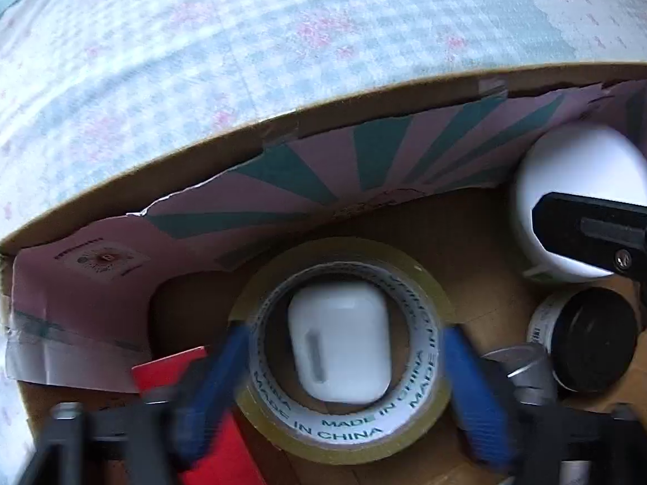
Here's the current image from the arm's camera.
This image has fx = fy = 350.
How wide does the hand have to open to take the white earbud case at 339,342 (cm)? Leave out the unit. 4.6
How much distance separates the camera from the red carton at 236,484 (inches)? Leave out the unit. 4.4
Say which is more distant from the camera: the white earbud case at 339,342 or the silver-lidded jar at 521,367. white earbud case
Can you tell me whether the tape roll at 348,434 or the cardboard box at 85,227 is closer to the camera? cardboard box
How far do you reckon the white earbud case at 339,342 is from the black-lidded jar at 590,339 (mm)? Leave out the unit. 121
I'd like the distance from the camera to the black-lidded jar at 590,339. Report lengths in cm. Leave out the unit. 12.8
